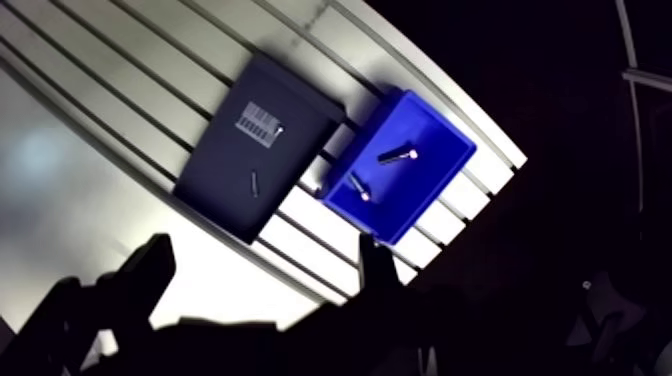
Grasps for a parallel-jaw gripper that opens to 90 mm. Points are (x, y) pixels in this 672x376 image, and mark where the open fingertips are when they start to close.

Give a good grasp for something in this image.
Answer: [[292, 96], [317, 79]]

